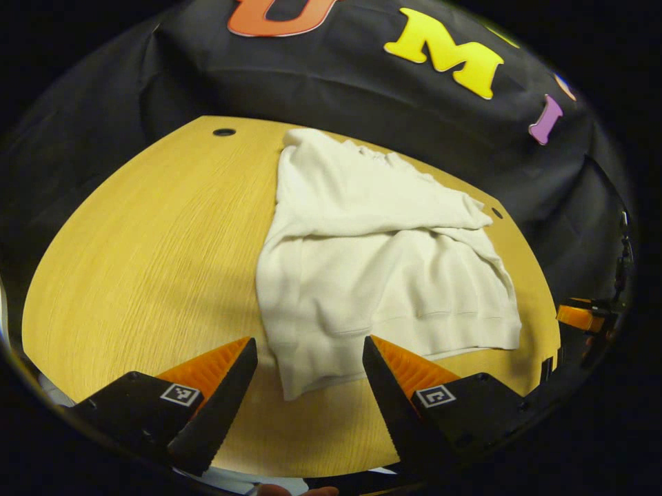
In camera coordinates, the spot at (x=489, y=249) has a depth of 348 mm.
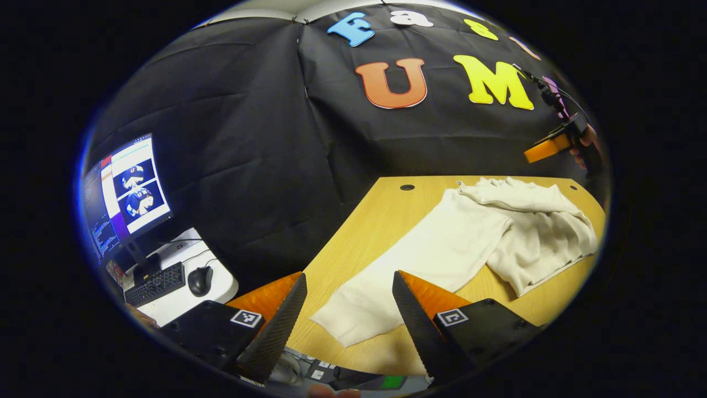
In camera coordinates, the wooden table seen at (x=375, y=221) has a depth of 404 mm.
